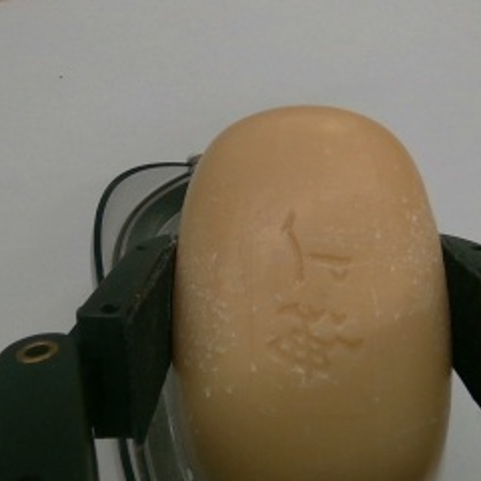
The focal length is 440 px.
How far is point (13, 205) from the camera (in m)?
0.20
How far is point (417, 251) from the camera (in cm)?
8.2
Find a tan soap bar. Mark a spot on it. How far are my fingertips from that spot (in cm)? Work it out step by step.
Where the fingertips would meet: at (295, 269), depth ~ 11.4 cm
Tan soap bar: at (313, 325), depth ~ 7.4 cm
Ahead = object depth - fingertip depth = 7.4 - 11.4 = -4.0 cm
Right of the fingertips ~ 0.0 cm
Down from the fingertips ~ 0.7 cm
Total distance = sqrt(ahead**2 + right**2 + down**2) = sqrt((-4.0)**2 + 0.0**2 + 0.7**2) = 4.1 cm
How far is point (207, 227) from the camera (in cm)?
8.5
